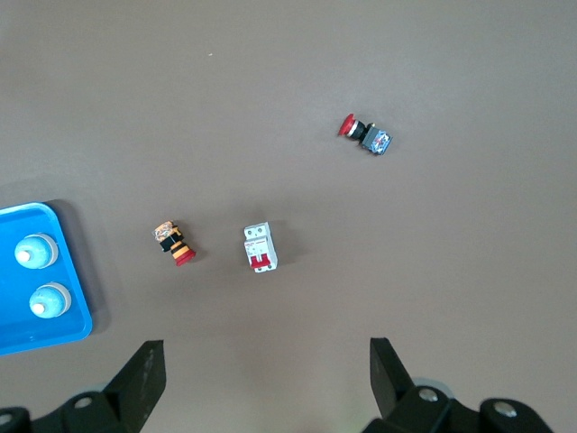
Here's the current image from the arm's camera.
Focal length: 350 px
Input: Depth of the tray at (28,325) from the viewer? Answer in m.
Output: The camera is 0.671 m from the tray at (28,325).
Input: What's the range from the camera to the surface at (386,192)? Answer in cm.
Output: I'd say 59.3 cm.
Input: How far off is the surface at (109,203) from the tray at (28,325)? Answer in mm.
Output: Looks like 303 mm.
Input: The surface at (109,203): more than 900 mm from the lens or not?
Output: No.
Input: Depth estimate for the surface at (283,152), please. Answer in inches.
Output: It's about 23.2 in away.
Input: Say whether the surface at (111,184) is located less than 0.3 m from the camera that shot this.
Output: No.
